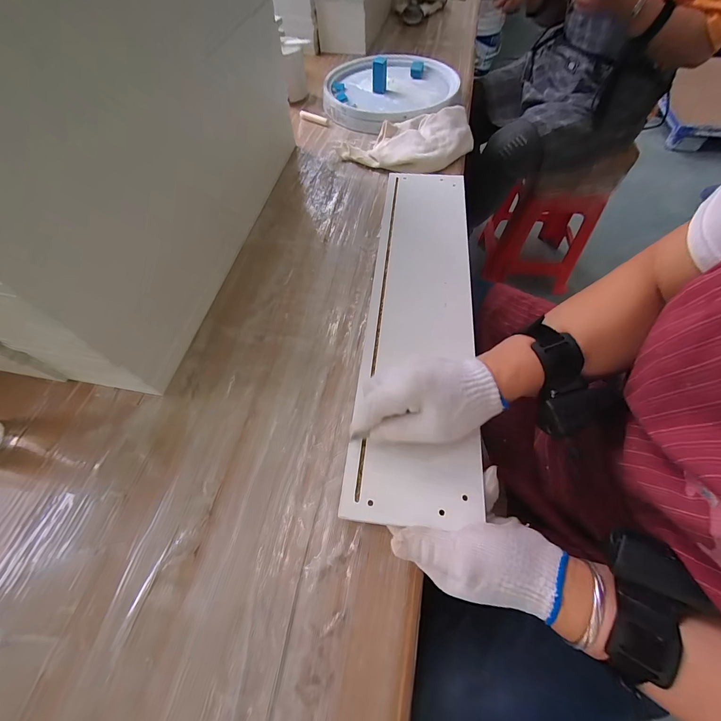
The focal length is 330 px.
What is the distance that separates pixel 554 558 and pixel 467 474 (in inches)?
3.46

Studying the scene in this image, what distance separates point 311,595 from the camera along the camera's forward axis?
11.31 inches

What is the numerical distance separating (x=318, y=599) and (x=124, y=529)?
0.670ft

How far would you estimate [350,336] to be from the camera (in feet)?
1.42

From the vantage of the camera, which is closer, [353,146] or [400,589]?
[400,589]

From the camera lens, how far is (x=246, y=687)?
26.4 centimetres

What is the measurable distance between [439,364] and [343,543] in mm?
189

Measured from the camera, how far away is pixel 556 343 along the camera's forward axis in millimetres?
293

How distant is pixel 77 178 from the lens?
0.65m

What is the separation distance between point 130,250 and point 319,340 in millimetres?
600

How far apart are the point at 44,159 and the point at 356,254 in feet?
2.08

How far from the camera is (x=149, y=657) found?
10.82 inches

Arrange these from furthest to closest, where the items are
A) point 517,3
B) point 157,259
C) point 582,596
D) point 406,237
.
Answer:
point 517,3 > point 157,259 > point 406,237 > point 582,596

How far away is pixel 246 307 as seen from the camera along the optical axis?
460 millimetres

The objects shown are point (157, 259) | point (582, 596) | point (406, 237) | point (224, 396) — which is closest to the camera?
point (582, 596)

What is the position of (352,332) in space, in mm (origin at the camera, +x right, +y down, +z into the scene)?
(-11, -36, 434)

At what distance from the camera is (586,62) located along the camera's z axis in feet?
2.89

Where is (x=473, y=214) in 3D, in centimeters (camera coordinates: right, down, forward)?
(37.3, -48.4, 108.9)

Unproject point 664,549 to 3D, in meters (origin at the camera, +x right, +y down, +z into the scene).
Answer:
(0.216, 0.135, 0.234)

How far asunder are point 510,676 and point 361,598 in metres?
0.15

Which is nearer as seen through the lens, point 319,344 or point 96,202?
point 319,344

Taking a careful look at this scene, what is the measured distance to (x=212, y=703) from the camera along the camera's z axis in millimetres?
261

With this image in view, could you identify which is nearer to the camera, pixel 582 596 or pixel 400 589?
pixel 582 596
